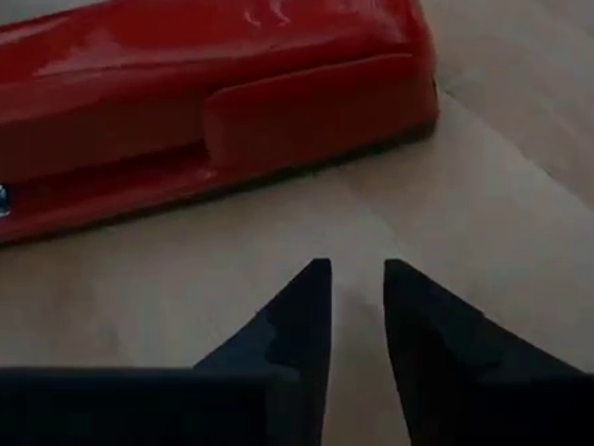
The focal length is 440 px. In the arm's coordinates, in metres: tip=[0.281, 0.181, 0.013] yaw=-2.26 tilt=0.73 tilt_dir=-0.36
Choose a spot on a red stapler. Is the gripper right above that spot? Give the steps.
Red stapler: pixel (112, 108)
Going straight down, the gripper lands at: (373, 290)
Gap right in the picture ≈ -0.057 m
Gap up in the picture ≈ 0.041 m
Picture right, in the arm's axes = (cos(yaw), sin(yaw)) = (cos(-2.26), sin(-2.26)) = (-0.636, -0.772)
Picture up, in the arm's axes = (-sin(yaw), cos(yaw)) = (0.772, -0.636)
Move = gap right × picture right + gap up × picture up = -0.057 × (-0.636, -0.772) + 0.041 × (0.772, -0.636) = (0.068, 0.018) m
New position = tip + move = (0.281, 0.181) + (0.068, 0.018) = (0.349, 0.199) m
Length of the move = √(0.068² + 0.018²) = 0.070 m
Lined up (within 0.02 m)? 0.070 ≥ 0.02, so no
